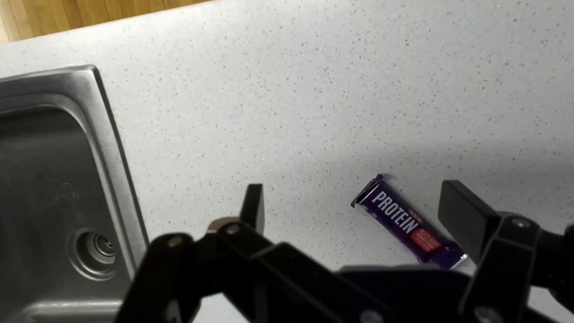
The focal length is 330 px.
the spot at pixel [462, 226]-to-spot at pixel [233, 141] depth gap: 25.5 centimetres
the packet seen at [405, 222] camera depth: 36.9 centimetres
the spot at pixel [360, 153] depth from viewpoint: 37.4 centimetres
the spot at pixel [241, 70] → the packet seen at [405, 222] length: 25.2 centimetres
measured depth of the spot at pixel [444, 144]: 35.8 centimetres
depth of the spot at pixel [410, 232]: 37.0 centimetres
